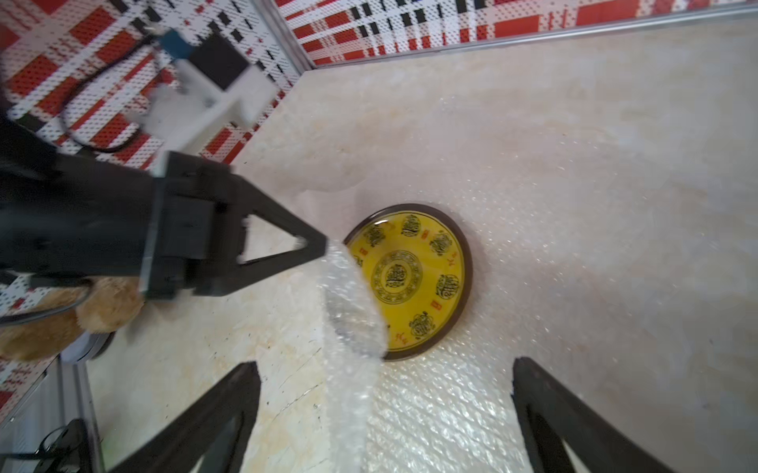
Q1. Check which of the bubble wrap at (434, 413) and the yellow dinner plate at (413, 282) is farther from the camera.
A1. yellow dinner plate

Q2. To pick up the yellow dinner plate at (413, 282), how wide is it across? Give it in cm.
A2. 10.4

